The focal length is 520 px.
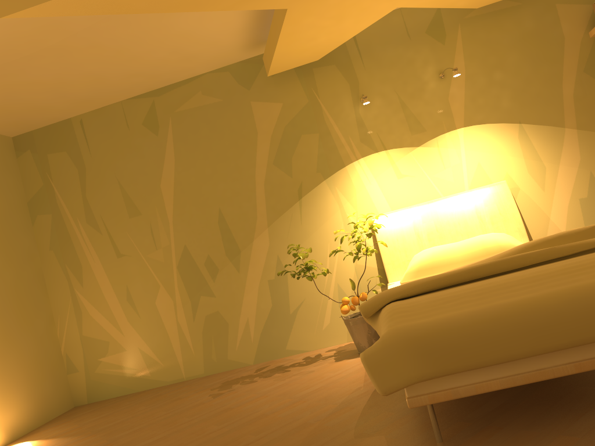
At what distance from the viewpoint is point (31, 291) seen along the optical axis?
4235 mm

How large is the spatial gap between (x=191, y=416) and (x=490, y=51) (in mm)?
3304

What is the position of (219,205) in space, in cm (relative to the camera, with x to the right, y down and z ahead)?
(-63, -14, 420)

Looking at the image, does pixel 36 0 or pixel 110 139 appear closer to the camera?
pixel 36 0

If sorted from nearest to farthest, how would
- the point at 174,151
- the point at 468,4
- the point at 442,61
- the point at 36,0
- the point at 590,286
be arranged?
the point at 590,286 → the point at 36,0 → the point at 468,4 → the point at 442,61 → the point at 174,151

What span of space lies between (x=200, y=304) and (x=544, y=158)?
9.46 feet

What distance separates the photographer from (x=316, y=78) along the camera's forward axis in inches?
161

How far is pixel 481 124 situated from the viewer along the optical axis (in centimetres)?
388

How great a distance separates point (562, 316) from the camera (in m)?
1.56

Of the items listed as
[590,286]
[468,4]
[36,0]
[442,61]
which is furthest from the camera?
[442,61]

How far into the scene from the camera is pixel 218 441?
7.96 feet

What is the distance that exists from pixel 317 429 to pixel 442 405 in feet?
1.77

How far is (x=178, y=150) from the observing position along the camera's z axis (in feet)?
14.0

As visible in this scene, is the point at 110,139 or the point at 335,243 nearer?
the point at 335,243

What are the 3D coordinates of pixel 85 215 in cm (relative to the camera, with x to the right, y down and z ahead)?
(-180, -6, 439)

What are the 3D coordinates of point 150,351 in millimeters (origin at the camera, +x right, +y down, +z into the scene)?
(-1215, 1061, 4267)

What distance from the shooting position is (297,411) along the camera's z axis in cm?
256

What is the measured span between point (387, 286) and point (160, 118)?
7.63 ft

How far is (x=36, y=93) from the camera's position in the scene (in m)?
3.80

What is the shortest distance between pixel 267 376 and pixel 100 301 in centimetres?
170

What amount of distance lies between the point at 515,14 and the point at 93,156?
11.7 feet

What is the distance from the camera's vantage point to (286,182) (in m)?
4.11

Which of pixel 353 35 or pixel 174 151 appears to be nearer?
pixel 353 35
